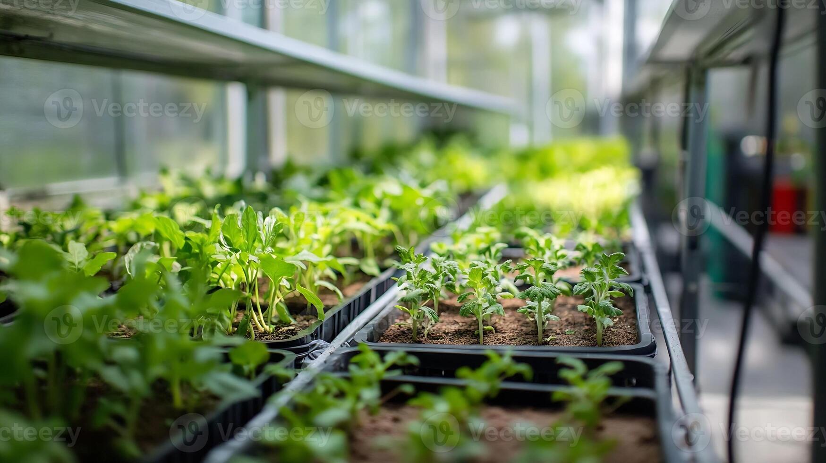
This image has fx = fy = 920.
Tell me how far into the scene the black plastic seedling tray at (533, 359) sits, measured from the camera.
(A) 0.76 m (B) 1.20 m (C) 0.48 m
A
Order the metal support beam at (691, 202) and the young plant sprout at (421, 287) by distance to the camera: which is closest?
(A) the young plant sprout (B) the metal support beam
A
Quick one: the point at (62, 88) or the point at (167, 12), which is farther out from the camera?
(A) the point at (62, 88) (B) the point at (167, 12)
A
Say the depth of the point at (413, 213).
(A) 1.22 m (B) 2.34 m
A
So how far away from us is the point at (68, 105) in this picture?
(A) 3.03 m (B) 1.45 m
B
